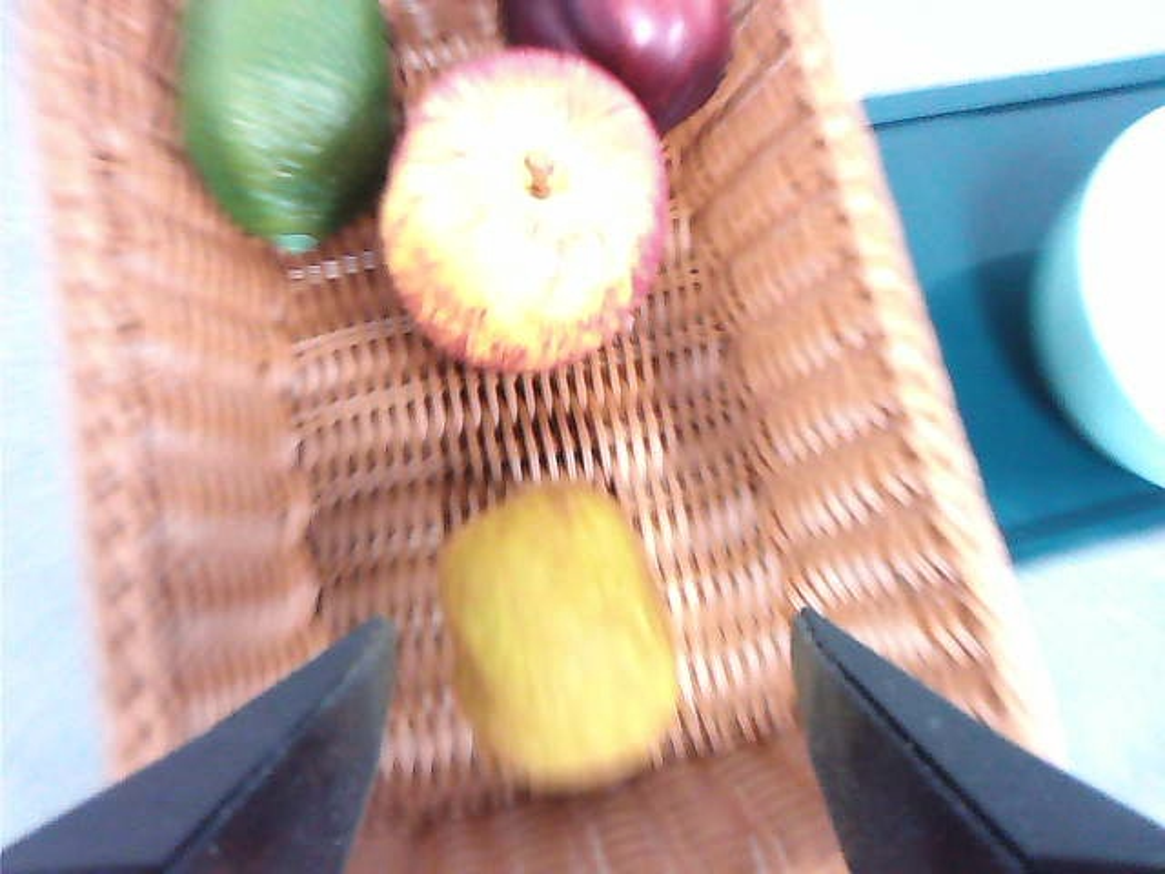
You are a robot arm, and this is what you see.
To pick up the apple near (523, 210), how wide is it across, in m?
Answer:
0.064
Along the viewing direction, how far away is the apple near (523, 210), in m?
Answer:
0.183
